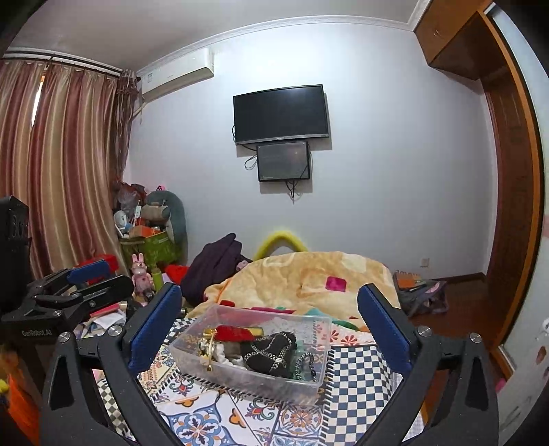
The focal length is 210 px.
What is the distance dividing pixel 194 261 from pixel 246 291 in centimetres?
40.3

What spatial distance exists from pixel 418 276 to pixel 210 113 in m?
2.230

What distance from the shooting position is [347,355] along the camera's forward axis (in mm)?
333

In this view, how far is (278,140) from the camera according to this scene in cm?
152.1

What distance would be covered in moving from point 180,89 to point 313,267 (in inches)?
79.92

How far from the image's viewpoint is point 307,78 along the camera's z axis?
4.577 ft

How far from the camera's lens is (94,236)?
141.8 centimetres

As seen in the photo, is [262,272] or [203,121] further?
[203,121]

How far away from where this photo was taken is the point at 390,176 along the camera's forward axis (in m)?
1.425

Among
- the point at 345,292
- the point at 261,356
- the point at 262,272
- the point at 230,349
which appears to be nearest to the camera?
the point at 261,356

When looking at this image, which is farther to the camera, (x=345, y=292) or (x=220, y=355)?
(x=345, y=292)

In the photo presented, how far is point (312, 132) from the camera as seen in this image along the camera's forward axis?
1.435 meters

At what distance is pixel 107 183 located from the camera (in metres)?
1.605

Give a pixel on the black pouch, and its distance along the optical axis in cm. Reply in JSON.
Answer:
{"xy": [271, 350], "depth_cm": 28.1}

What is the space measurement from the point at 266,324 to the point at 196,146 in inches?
69.20

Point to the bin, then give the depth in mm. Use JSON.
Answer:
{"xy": [254, 381], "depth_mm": 251}

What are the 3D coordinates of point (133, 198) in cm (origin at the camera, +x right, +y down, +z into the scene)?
(-134.0, -29.3, 179.0)

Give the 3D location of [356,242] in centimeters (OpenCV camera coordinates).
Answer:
(71.1, 11.9, 161.0)

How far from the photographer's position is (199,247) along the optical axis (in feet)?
6.407
